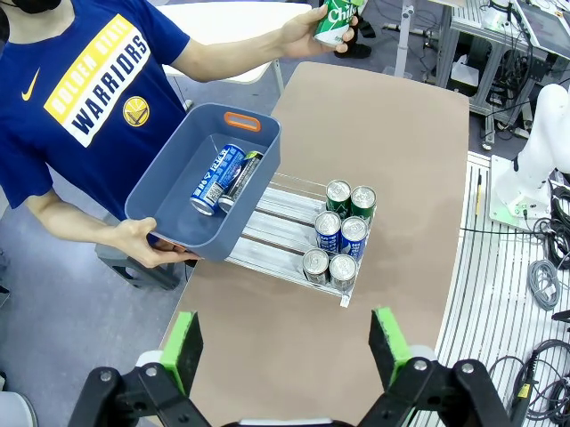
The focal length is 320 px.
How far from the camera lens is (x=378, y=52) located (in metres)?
2.338

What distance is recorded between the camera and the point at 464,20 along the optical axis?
1296 millimetres

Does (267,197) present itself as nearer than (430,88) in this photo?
Yes

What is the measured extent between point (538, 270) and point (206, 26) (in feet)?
5.343

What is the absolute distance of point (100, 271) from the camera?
1.802 meters

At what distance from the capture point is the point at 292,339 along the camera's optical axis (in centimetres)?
66.7

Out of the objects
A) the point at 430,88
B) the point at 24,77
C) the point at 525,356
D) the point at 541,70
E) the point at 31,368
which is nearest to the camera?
the point at 24,77

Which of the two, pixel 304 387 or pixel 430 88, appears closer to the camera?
pixel 304 387

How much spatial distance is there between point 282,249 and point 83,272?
1733 millimetres

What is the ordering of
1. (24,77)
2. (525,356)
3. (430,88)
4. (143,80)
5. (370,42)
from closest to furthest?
(24,77) → (143,80) → (525,356) → (430,88) → (370,42)

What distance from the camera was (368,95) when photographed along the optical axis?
93.3 cm

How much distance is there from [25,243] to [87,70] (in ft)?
7.818

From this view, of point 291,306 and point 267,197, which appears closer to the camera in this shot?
point 291,306

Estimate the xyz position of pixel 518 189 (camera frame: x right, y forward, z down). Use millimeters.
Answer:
(680, 766, -77)

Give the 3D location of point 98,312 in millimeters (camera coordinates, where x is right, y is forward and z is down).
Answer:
(-1156, 1680, 594)

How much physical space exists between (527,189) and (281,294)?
754mm

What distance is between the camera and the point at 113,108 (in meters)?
0.544

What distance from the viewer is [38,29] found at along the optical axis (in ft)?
1.249

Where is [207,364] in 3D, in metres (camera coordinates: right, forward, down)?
(-0.179, 0.664, 0.337)

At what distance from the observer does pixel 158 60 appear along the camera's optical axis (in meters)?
0.650

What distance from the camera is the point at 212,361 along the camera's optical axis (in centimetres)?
66.5

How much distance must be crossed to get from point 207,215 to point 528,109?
7.553 ft

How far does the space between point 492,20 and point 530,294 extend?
4.558 feet
